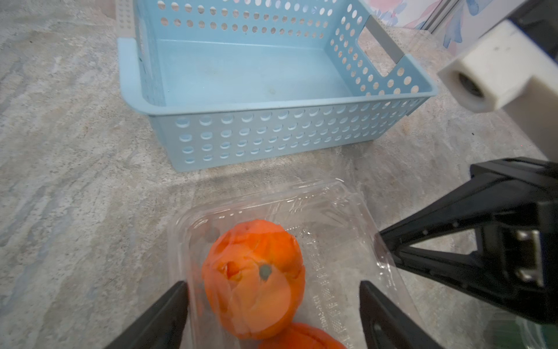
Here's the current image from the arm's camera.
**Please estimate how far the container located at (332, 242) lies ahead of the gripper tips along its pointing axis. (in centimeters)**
about 8.5 centimetres

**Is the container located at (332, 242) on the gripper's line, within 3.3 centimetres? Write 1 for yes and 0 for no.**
0

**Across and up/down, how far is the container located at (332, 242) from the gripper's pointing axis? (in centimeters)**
5.7 centimetres right, 5.5 centimetres down

